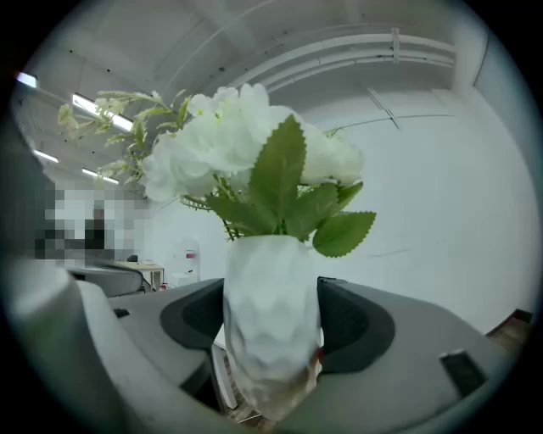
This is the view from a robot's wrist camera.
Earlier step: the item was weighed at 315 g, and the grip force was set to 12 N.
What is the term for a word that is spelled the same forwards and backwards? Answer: Such a word is called a palindrome.
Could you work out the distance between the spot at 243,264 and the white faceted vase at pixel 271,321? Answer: Approximately 3.4 cm.
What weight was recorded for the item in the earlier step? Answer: 315 g.
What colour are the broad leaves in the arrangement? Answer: Green.
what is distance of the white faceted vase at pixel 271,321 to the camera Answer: Approximately 5.5 cm.
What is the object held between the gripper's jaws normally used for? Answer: It is normally used for holding and displaying flowers.
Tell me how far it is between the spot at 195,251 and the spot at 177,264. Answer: Approximately 43.7 cm.
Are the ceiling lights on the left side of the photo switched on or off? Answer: The ceiling lights are switched on.
